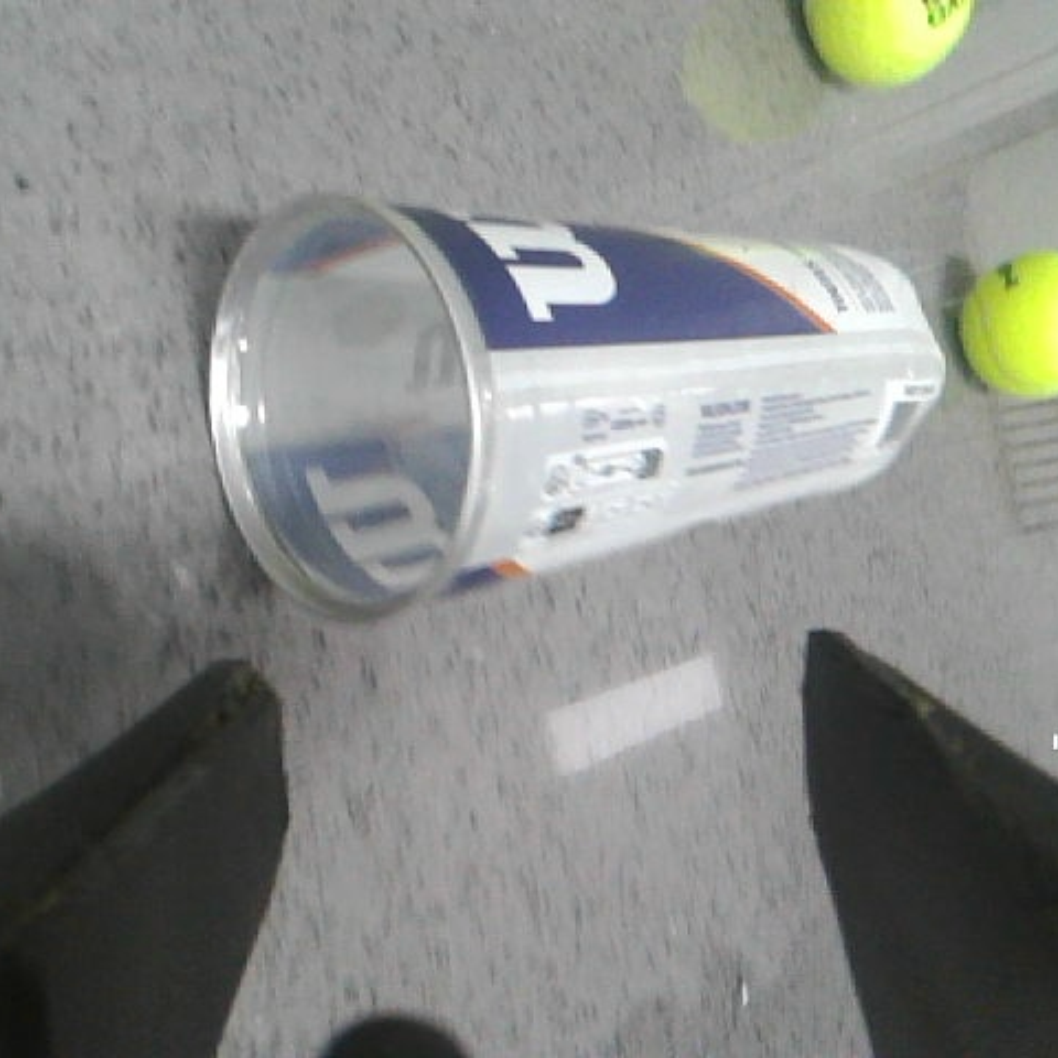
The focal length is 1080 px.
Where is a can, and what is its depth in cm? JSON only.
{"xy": [679, 347], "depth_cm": 21.1}
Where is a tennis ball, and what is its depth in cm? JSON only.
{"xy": [1041, 314], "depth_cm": 47.3}
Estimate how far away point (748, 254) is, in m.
0.249
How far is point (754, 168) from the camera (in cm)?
39.8
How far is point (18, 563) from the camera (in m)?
0.182
